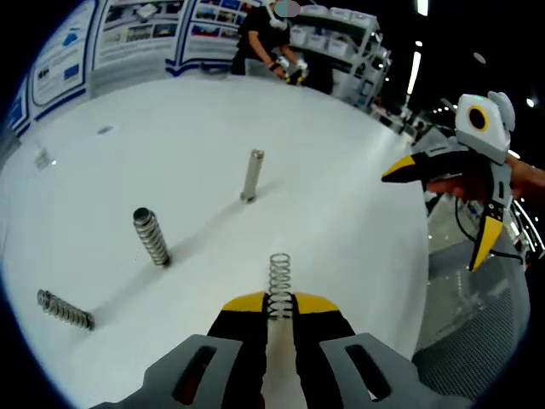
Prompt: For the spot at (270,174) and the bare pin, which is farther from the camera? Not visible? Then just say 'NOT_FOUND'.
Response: the spot at (270,174)

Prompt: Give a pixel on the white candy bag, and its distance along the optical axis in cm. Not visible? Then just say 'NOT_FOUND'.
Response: NOT_FOUND

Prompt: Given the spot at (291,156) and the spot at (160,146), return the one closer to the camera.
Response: the spot at (160,146)

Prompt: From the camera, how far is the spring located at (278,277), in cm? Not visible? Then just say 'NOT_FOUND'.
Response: 13.7 centimeters

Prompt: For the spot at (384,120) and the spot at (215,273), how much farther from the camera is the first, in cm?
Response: 394.5 centimeters

